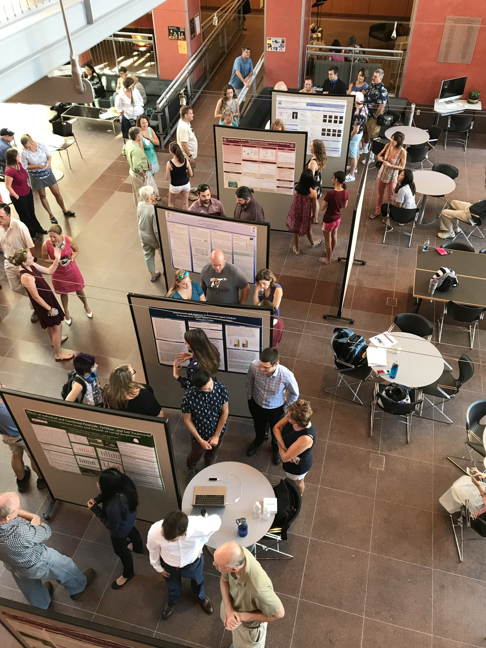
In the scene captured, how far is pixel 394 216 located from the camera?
7559mm

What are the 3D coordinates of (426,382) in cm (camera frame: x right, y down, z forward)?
(185, 59, 514)

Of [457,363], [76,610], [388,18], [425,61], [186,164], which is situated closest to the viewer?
[76,610]

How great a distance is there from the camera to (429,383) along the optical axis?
511 cm

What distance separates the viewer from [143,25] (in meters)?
13.0

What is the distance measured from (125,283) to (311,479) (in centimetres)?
394

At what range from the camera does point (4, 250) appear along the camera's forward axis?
6.46 metres

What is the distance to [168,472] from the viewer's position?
396 centimetres

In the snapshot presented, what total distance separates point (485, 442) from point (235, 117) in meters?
7.45

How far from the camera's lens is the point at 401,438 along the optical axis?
5.34 m

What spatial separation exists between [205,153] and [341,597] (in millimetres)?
8428

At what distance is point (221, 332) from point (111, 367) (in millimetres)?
2051

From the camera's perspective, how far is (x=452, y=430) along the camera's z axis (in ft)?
17.7

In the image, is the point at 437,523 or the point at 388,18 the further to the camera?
the point at 388,18

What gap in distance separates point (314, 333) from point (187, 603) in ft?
11.5

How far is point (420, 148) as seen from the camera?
904cm

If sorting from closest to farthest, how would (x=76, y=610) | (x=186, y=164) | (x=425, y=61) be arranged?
(x=76, y=610), (x=186, y=164), (x=425, y=61)

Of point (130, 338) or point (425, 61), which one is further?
point (425, 61)

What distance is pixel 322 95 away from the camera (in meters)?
7.91

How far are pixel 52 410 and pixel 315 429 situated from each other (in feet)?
9.18

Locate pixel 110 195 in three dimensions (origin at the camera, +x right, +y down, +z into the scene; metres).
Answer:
(-2.39, -2.32, 9.16)

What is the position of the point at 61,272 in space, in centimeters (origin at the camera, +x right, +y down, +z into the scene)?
(-217, -62, 609)
